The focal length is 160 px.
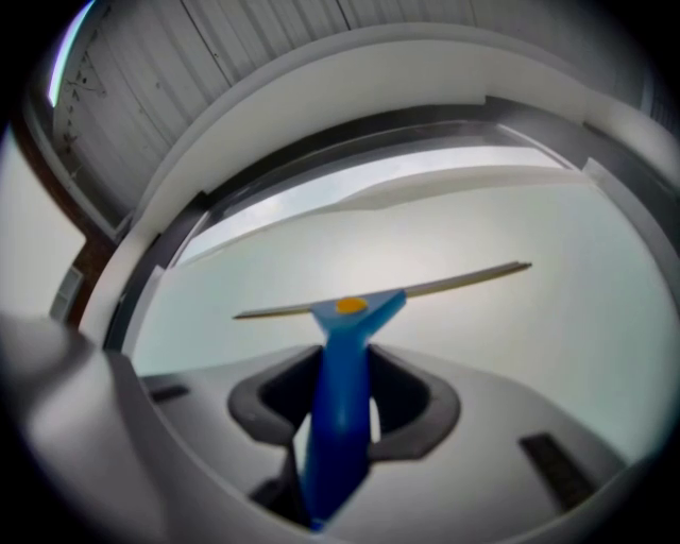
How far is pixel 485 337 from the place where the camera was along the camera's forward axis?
10.2cm

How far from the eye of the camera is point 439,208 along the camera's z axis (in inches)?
7.67

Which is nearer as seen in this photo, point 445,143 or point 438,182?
point 438,182

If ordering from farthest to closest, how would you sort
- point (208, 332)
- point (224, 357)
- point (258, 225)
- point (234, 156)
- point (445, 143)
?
point (234, 156)
point (445, 143)
point (258, 225)
point (208, 332)
point (224, 357)

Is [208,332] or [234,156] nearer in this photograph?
[208,332]

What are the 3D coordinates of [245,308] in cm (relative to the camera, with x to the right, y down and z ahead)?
(-14.1, 6.0, 20.8)

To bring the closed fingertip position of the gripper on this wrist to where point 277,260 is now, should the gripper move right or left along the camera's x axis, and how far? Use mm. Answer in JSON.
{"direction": "left", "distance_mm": 97}

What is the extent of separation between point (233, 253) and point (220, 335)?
0.189 metres

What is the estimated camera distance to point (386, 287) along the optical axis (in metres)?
0.160

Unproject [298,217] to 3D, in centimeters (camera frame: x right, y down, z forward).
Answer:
(-8.8, -9.8, 29.7)

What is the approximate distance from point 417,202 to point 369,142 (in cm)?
55.5

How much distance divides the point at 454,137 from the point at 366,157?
1.330 ft

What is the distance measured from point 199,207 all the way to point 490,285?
4.146ft

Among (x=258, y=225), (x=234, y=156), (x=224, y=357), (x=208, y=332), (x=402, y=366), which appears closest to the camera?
(x=402, y=366)

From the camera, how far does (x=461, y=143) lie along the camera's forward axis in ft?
1.554

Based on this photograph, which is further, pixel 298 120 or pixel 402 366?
pixel 298 120

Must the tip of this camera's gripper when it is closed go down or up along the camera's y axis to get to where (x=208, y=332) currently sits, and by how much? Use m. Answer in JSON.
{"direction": "down", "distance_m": 0.054}

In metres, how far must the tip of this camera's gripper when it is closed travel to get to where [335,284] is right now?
0.083

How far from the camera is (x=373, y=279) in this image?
0.556 feet

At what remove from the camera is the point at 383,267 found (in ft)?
0.572

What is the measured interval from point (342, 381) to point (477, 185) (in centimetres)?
31.5

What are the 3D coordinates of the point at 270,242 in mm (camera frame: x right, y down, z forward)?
(-135, -46, 280)

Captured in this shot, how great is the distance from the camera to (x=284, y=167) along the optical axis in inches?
25.73

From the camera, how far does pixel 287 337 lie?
164 mm

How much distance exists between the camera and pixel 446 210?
18.9 cm

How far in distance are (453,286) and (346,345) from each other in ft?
0.366

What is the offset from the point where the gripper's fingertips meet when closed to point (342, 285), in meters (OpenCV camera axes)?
(0.006, -0.033, 0.072)
